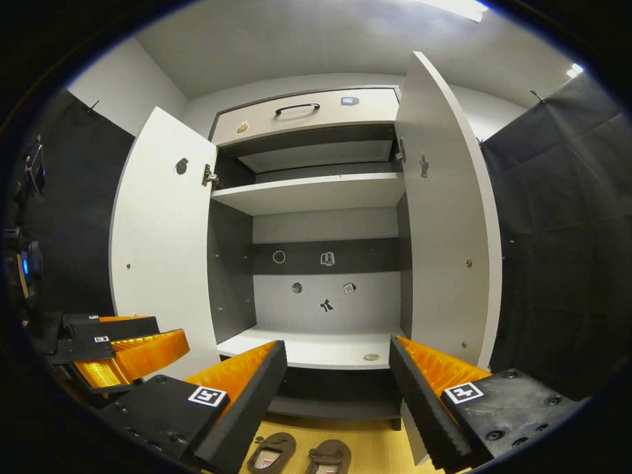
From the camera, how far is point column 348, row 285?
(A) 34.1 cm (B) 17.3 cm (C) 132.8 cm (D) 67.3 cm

D

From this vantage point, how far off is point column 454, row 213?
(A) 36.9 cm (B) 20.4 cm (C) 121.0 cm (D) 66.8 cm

B

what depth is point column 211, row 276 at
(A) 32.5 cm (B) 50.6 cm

B

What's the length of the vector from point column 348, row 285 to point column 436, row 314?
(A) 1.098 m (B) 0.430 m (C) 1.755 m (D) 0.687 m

B

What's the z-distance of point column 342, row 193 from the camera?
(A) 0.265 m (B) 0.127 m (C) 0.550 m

C

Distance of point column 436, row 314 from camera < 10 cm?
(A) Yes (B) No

B

